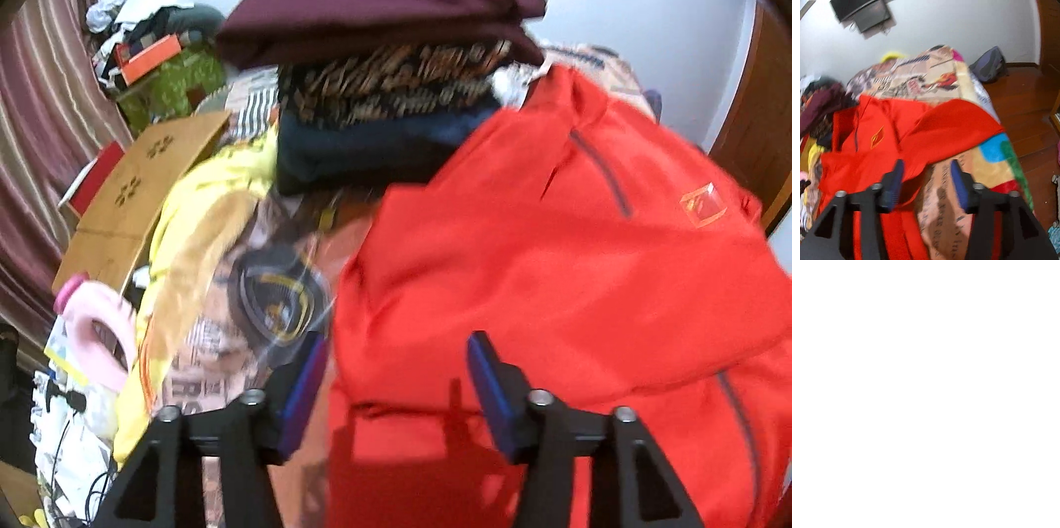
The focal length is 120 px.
Please tell me whether the spot at x=927, y=52 or the printed blanket at pixel x=949, y=209 is farther from the camera. It's the spot at x=927, y=52.
Distance of the spot at x=936, y=130 from camera < 15 centimetres? True or false? false
How far into the scene is the spot at x=898, y=95, counting from the camera? 43.2 centimetres from the camera.
How far away does the spot at x=977, y=137 sit from the point where this was shot? 23.0 centimetres from the camera.
distance from camera to the spot at x=968, y=226? Depth: 12.6 centimetres.
which is nearer, the spot at x=858, y=79 or the spot at x=835, y=149 The spot at x=835, y=149 is closer.
